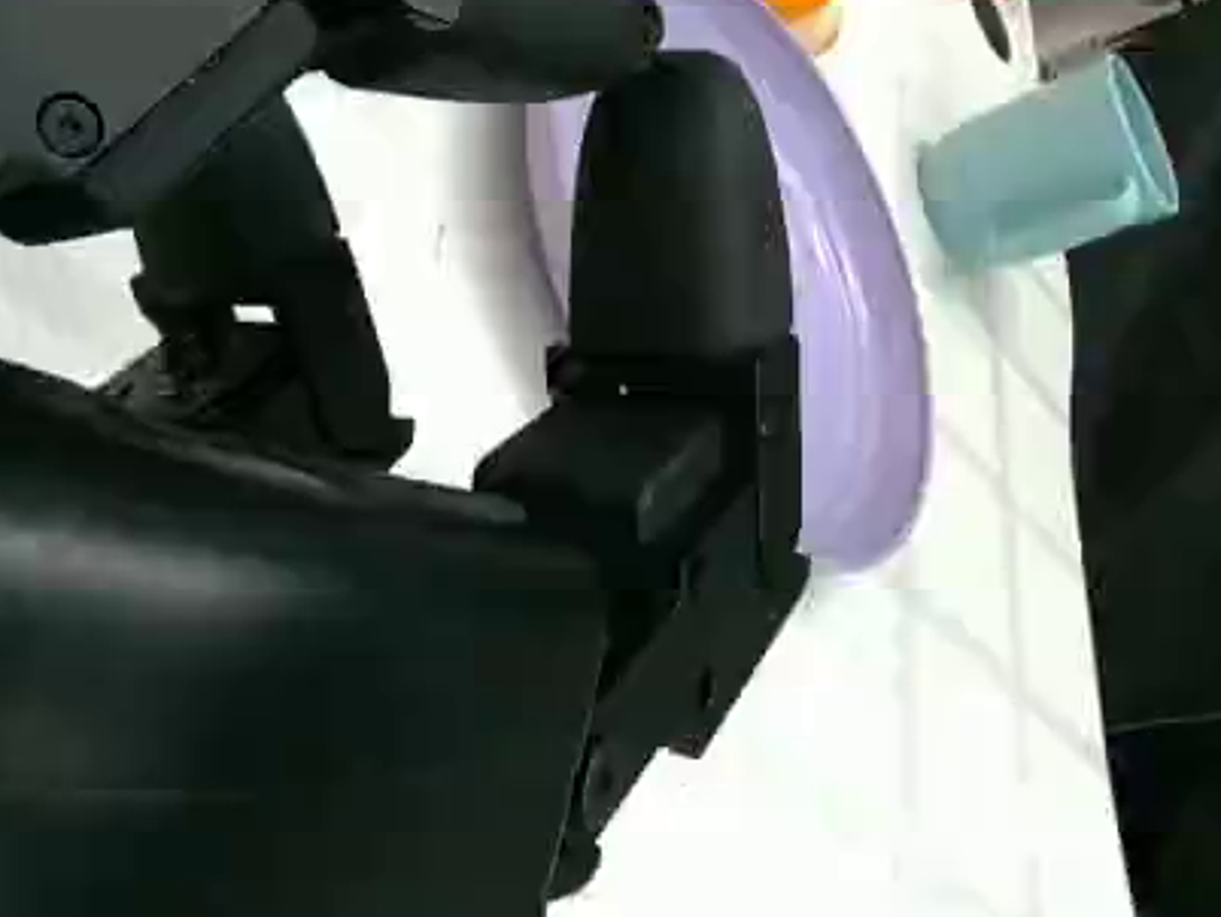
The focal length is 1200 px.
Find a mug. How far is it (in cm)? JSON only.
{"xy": [1061, 168], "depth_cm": 50.5}
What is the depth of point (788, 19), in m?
0.443
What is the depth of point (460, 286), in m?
0.270
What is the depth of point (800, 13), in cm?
44.4
